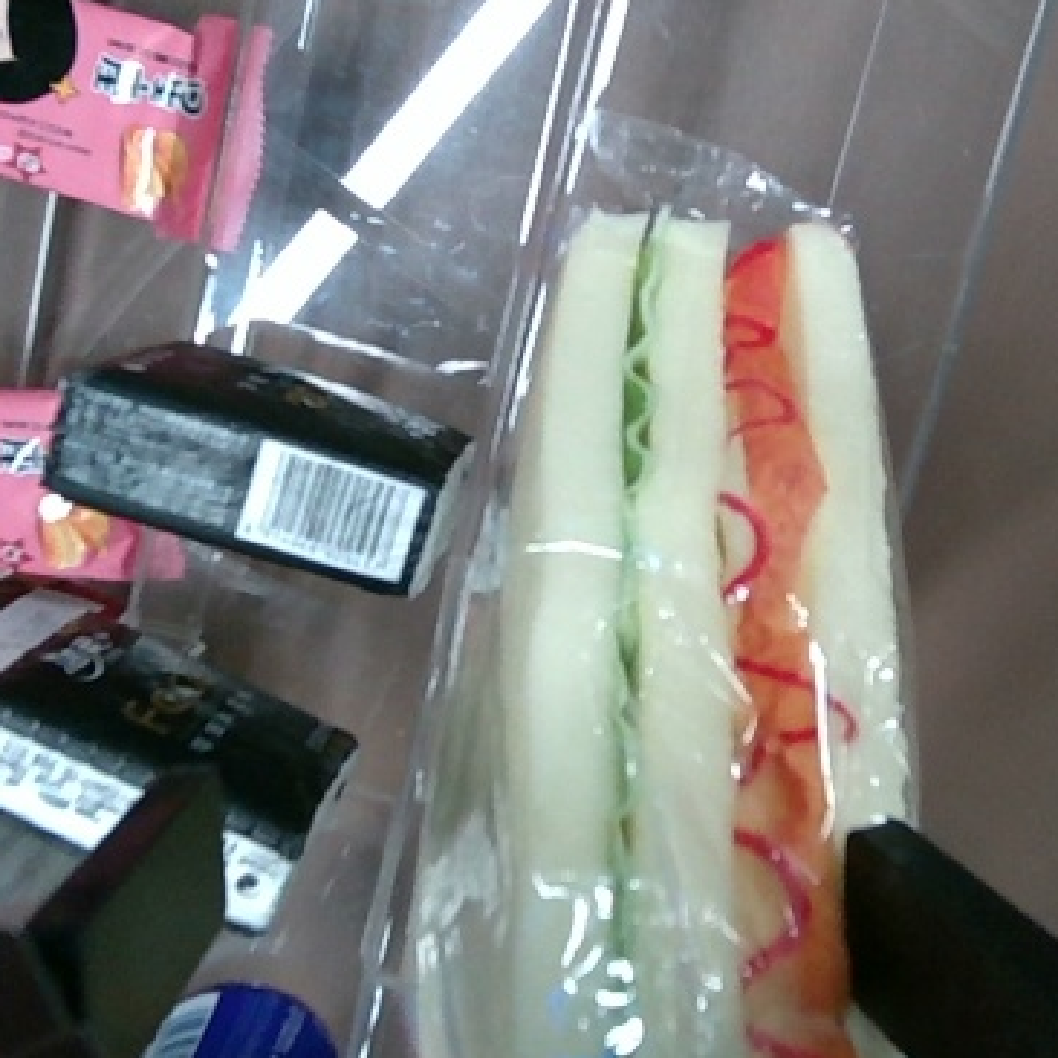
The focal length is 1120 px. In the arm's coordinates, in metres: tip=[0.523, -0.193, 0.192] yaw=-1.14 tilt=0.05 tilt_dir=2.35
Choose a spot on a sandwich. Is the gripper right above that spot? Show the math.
Sandwich: pixel (689, 654)
Spot straight below the gripper: (558, 777)
Gap right in the image ≈ 0.018 m
Gap up in the image ≈ 0.022 m
Image right, in the arm's axes = (cos(yaw), sin(yaw)) = (cos(-1.14), sin(-1.14)) = (0.418, -0.909)
Image up, in the arm's axes = (-sin(yaw), cos(yaw)) = (0.909, 0.418)
Move = gap right × image right + gap up × image up = 0.018 × (0.418, -0.909) + 0.022 × (0.909, 0.418) = (0.028, -0.007) m
Goal = tip + move = (0.523, -0.193) + (0.028, -0.007) = (0.551, -0.200) m
Distance to move = √(0.028² + (-0.007)²) = 0.029 m
Lined up (within 0.02 m)? 0.029 ≥ 0.02, so no
